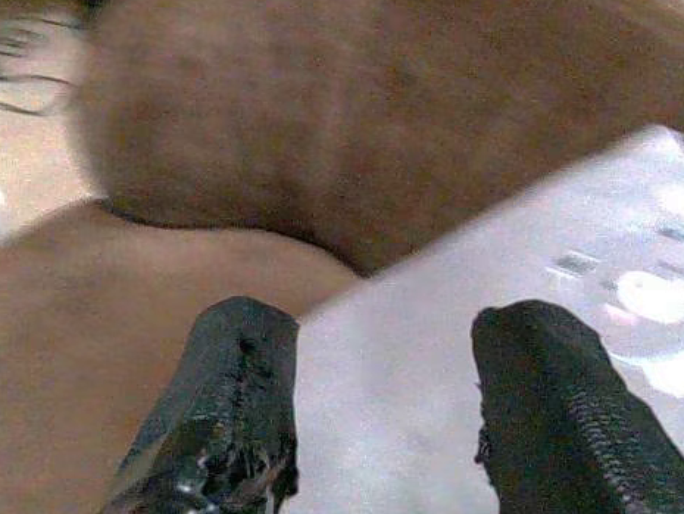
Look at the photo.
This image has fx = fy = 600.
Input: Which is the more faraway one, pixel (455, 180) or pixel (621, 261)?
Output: pixel (455, 180)
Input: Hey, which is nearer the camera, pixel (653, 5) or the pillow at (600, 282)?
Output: the pillow at (600, 282)
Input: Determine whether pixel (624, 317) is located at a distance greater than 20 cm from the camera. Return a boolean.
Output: true
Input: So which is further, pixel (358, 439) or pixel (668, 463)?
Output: pixel (358, 439)
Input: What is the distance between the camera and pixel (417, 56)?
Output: 61.1 cm
